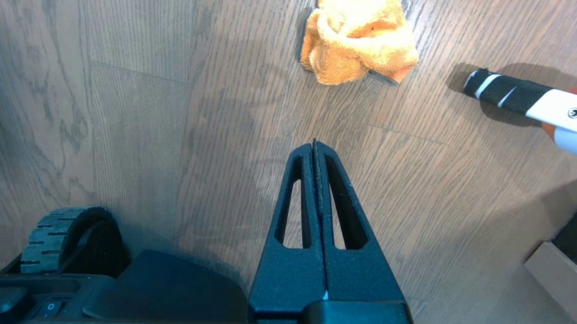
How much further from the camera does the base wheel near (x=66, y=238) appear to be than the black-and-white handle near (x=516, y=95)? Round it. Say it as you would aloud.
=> Nine centimetres
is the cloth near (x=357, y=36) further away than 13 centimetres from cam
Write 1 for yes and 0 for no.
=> 1
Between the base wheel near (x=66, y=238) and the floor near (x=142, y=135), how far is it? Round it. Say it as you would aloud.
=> Seventeen centimetres
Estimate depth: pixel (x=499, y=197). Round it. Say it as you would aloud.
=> Forty-seven centimetres
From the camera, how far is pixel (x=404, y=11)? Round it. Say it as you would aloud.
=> Thirty-six centimetres
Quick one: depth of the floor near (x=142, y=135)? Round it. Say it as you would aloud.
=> Forty-five centimetres
